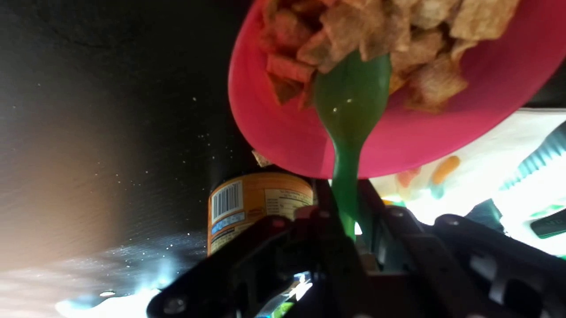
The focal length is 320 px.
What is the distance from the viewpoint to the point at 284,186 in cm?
22.7

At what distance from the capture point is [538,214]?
284 millimetres

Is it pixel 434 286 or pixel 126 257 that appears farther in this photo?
pixel 126 257

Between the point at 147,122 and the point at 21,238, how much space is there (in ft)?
0.619

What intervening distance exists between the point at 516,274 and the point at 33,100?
0.711 feet

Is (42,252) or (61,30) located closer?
(61,30)

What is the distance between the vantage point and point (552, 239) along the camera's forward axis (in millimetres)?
270

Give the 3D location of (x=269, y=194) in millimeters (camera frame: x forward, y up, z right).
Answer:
(219, -22, -11)

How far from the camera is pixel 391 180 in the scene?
25.6 cm

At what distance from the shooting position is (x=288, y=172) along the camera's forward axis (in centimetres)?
23.6

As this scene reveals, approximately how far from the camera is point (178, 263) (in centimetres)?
35.4

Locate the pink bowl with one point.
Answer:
(288, 132)

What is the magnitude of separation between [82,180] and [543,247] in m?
0.367

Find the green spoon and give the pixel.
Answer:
[351,99]

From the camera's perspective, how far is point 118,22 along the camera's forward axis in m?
0.136

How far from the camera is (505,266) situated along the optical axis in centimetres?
10.1

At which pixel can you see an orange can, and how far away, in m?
(257, 206), 0.213 m

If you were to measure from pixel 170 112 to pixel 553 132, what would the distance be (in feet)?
0.874

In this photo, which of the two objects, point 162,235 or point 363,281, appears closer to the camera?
point 363,281

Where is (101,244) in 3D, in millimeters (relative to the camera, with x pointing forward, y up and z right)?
(297, -76, -169)
